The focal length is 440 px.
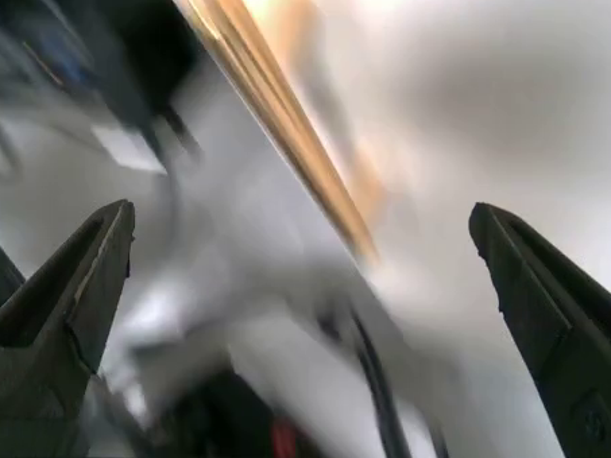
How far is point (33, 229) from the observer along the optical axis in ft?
2.05

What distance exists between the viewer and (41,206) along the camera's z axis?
624 mm

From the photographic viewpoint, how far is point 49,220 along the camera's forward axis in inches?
25.10

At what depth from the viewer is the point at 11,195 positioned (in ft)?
1.95
